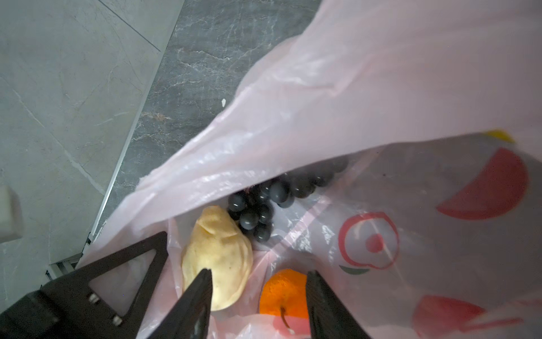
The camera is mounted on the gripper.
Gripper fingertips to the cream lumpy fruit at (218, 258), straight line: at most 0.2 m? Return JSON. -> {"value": true}
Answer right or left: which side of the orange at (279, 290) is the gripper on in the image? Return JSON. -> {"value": "left"}
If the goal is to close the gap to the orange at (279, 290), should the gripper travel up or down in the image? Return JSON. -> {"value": "down"}
